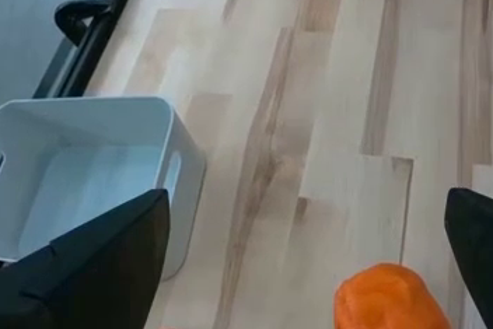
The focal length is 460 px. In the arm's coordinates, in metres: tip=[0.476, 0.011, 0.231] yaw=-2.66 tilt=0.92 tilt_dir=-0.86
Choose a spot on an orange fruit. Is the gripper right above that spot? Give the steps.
Orange fruit: at (391, 318)
Going straight down, the gripper lands at: (377, 315)
Error right in the image ≈ 0.007 m
Error up in the image ≈ -0.002 m
Image right, in the arm's axes = (cos(yaw), sin(yaw)) = (cos(-2.66), sin(-2.66)) = (-0.886, -0.463)
Image up, in the arm's axes = (-sin(yaw), cos(yaw)) = (0.463, -0.886)
Move = error right × image right + error up × image up = 0.007 × (-0.886, -0.463) + (-0.002) × (0.463, -0.886) = (-0.007, -0.001) m
Target = tip + move = (0.476, 0.011) + (-0.007, -0.001) = (0.469, 0.010) m
Distance to move = √((-0.007)² + (-0.001)²) = 0.007 m
Lined up (within 0.02 m)? 0.007 < 0.02, so yes
